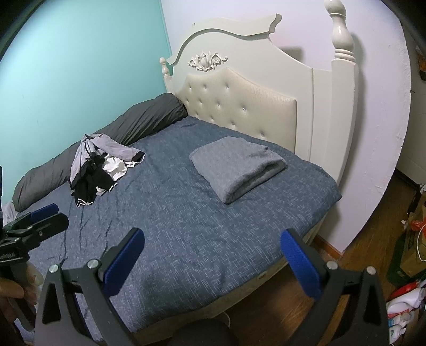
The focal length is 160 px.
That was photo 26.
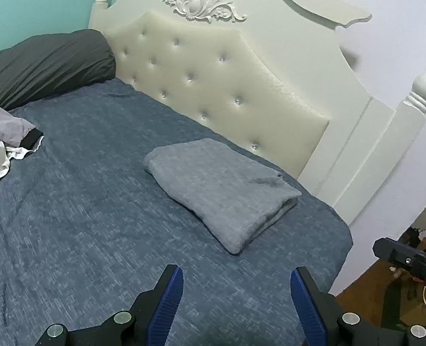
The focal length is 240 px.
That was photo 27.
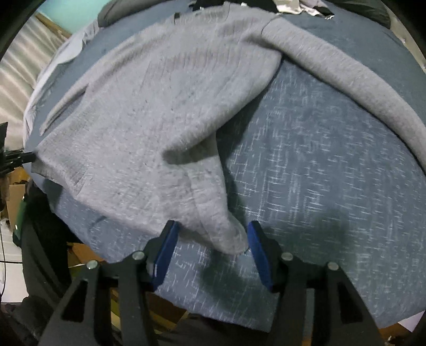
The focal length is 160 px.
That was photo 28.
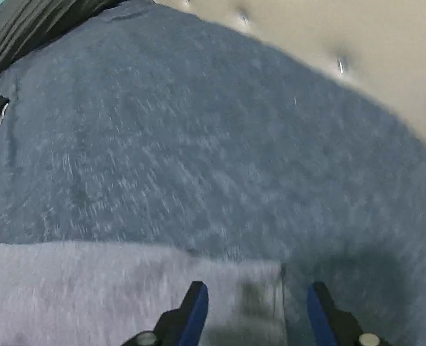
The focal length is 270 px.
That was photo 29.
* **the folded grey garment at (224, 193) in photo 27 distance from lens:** 48 cm.
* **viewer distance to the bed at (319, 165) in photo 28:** 14 cm.
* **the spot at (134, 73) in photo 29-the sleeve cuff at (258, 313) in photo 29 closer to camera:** The sleeve cuff at (258, 313) in photo 29.
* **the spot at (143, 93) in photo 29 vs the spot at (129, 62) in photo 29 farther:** The spot at (129, 62) in photo 29.
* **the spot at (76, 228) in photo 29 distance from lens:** 24 cm.
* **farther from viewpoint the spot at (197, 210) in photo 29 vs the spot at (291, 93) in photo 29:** The spot at (291, 93) in photo 29.
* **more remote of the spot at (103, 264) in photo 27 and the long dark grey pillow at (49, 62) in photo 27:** The long dark grey pillow at (49, 62) in photo 27.
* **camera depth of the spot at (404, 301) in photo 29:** 16 cm.
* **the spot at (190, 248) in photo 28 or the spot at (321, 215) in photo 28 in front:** The spot at (321, 215) in photo 28.
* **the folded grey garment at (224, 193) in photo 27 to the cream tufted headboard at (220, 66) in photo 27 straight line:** 40 cm.
